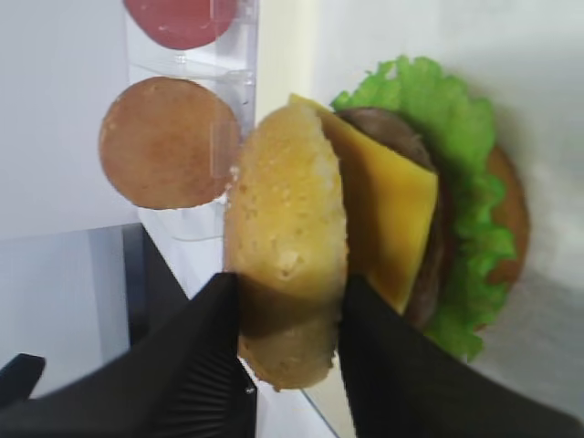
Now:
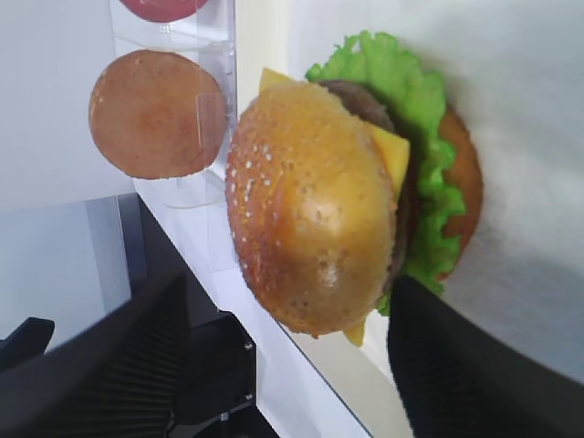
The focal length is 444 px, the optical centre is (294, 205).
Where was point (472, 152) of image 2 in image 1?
[519, 190]
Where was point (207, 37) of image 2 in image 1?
[225, 66]
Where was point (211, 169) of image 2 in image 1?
[220, 200]
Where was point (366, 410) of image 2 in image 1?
out of view
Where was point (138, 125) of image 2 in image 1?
[149, 152]
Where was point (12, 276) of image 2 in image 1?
[8, 304]
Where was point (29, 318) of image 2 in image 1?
[20, 355]
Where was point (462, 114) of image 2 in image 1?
[506, 148]
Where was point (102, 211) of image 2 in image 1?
[105, 241]
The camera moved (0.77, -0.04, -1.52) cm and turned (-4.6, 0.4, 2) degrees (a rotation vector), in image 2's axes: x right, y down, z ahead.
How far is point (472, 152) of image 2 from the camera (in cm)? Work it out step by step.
Same point in image 1: (519, 190)
Lens distortion: small
Without the rotation = (519, 190) rotated by (4.6, -0.4, -2) degrees = (515, 146)
Shift in x = 515 - 472 = 43 px
Pixels from centre = 515 - 294 = 221 px
Depth = (focal length * move right - pixels from centre * move ahead) / shift = (444 * 0.77 - 221 * (-1.52)) / 43 = (341.88 - (-335.92)) / 43 = 677.8 / 43 = 15.8 cm
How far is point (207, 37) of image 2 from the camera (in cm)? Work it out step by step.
Same point in image 1: (225, 66)
Lens distortion: small
Without the rotation = (225, 66) rotated by (4.6, -0.4, -2) degrees = (214, 28)
Shift in y = 28 - 37 = -9 px, too small to triangulate
Estimated depth ≈ 35.5 cm
